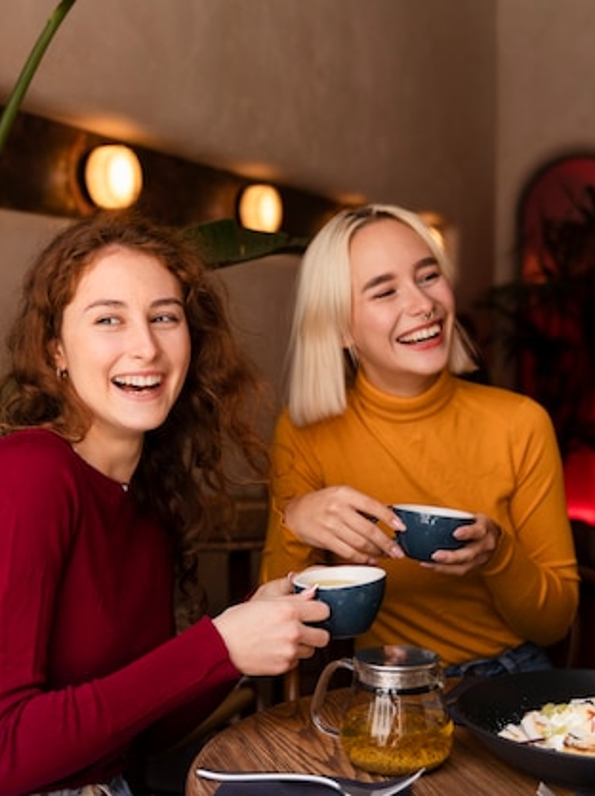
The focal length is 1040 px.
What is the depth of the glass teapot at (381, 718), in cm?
123.7
